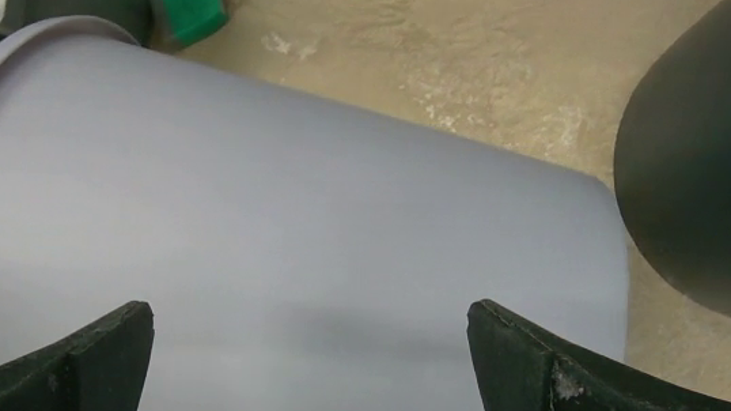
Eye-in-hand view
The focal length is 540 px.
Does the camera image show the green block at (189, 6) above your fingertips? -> Yes.
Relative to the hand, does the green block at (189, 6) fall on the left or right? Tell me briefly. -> Left, I think.
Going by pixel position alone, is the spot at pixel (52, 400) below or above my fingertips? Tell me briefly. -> The spot at pixel (52, 400) appears below the fingertips in the frame.
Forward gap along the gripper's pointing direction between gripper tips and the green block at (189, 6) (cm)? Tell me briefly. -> 32.1cm or so.
